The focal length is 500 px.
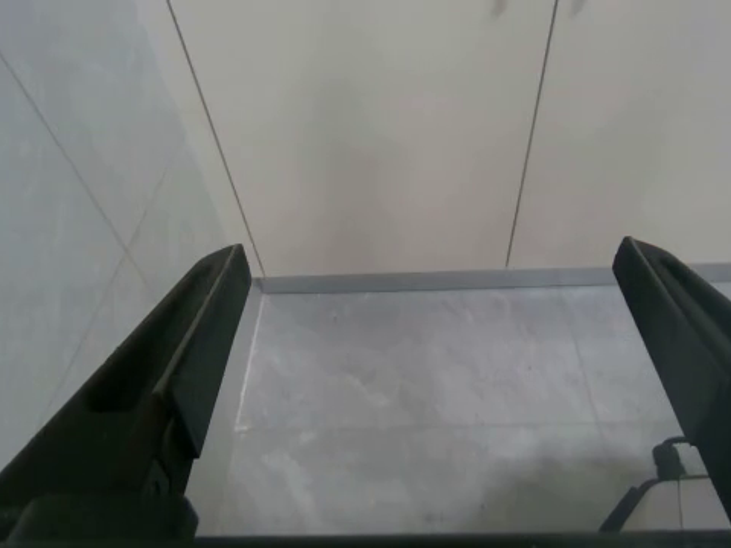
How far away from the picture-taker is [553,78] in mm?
531

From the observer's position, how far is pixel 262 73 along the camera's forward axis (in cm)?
54.3

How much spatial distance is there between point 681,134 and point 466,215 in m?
0.278

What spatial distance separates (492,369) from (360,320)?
0.231 m

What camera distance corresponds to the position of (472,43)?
50.7 cm

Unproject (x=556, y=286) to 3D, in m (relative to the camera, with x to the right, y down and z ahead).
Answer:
(0.336, 0.022, 0.854)

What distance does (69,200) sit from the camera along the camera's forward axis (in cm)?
43.5

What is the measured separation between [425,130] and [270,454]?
49.3 cm

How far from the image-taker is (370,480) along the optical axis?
68.7cm

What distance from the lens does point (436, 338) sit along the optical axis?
806 mm

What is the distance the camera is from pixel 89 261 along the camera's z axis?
1.512 feet

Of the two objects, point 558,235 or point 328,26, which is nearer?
point 328,26

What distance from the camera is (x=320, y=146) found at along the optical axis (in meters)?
0.608

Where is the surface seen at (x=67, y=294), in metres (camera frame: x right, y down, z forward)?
(-0.248, 0.017, 0.431)

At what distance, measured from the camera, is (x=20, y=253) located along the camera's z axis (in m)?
0.385

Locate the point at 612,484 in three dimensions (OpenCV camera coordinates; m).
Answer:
(0.333, 0.283, 0.642)

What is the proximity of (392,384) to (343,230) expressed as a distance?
0.822 ft

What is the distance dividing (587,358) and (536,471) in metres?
0.206

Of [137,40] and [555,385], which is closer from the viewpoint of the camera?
[137,40]

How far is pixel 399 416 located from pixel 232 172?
1.364 feet

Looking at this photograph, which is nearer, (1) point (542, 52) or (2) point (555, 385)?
(1) point (542, 52)
